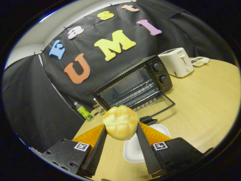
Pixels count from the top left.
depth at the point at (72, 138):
63.6 cm.
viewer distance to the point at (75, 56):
75.1 cm.
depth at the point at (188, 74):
34.0 cm.
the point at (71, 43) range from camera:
72.0 cm.
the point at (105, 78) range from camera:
76.3 cm.
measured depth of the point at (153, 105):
32.2 cm.
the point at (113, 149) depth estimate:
20.9 cm.
